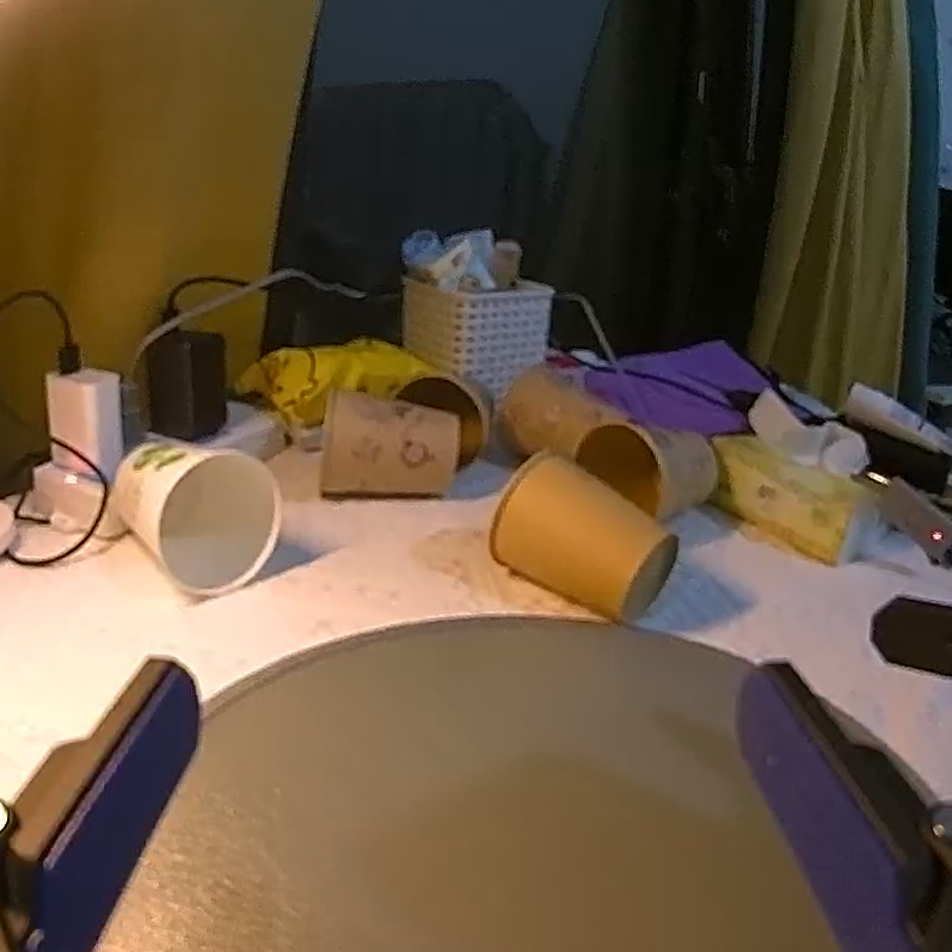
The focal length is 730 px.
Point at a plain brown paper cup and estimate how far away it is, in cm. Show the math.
Location: (570, 534)
Endpoints: (503, 494), (663, 583)
Size in pixels = √((663 − 503)² + (583 − 494)²) = 183 px
True size ≈ 9.2 cm
Depth = focal length × true size ÷ size in pixels = 730 × 9.2 ÷ 183 = 36.7 cm
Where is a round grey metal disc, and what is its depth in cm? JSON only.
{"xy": [464, 949], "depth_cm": 17.9}
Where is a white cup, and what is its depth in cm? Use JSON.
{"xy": [204, 513], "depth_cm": 34.7}
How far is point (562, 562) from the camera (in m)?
0.353
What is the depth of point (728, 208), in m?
1.088
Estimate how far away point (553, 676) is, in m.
0.308
